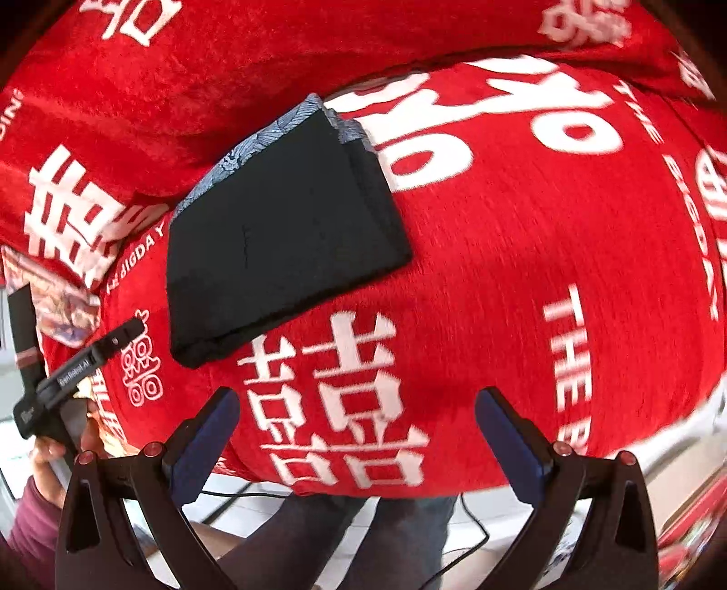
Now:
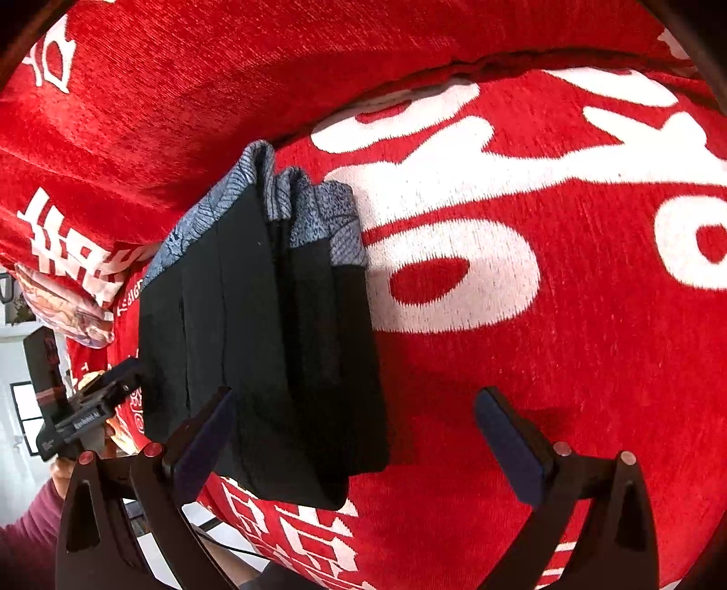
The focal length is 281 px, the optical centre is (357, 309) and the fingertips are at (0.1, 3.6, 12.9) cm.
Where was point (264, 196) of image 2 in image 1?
[328, 116]
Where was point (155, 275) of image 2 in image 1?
[200, 194]
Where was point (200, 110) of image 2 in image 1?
[265, 74]
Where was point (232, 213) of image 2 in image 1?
[303, 126]
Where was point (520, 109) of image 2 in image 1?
[452, 83]
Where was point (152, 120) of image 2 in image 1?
[227, 76]
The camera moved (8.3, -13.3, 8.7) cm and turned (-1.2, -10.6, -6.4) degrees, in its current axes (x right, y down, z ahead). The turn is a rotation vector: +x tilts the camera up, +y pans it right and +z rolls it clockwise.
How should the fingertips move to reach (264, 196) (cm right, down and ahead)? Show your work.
Same point in image 1: (328, 116)
Lens distortion: significant, but it mostly cancels in the depth
Corrected for the turn = (328, 116) rotated by (1.2, 10.6, 6.4) degrees = (402, 107)
Disparity in x = 402 - 264 = 138 px
Pixels from centre = 402 - 357 = 45 px
Depth = (focal length * move right - pixels from centre * move ahead) / disparity = (281 * 8.3 - 45 * 8.7) / 138 = (2332.3 - 391.5) / 138 = 1940.8 / 138 = 14.1 cm
Right of the camera ~ -5.1 cm
Down from the camera ~ -6.3 cm
Offset = (right, down, depth) - fingertips = (-5.1, -6.3, 14.1) - (0.1, 3.6, 12.9) = (-5.2, -9.9, 1.2) cm
Would the fingertips close on that exact spot? no
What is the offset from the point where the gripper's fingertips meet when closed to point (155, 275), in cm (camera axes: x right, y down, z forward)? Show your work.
Same point in image 1: (200, 194)
Lens distortion: too large to triangulate
Depth by eye ~ 22.2 cm
Right of the camera ~ -19.8 cm
Down from the camera ~ -3.3 cm
Offset = (right, down, depth) - fingertips = (-19.8, -3.3, 22.2) - (0.1, 3.6, 12.9) = (-19.9, -6.9, 9.3) cm
Would the fingertips close on that exact spot? no
